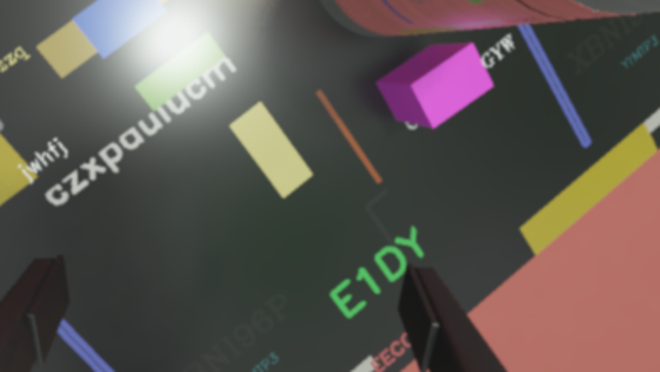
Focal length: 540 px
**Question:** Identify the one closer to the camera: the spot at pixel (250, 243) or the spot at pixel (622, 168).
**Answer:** The spot at pixel (250, 243)

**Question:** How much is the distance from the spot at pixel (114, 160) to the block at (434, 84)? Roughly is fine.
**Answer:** 13cm

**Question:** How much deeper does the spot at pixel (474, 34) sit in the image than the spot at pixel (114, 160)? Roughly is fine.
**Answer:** 5cm

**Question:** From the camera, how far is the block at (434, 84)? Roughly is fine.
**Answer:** 22cm

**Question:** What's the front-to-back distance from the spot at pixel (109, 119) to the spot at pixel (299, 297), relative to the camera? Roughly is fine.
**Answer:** 5cm

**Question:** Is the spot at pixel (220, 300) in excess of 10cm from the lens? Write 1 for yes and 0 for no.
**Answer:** 1

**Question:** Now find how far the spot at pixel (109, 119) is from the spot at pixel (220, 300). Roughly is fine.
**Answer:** 9cm

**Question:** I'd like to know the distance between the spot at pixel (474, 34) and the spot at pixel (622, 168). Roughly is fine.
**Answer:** 11cm

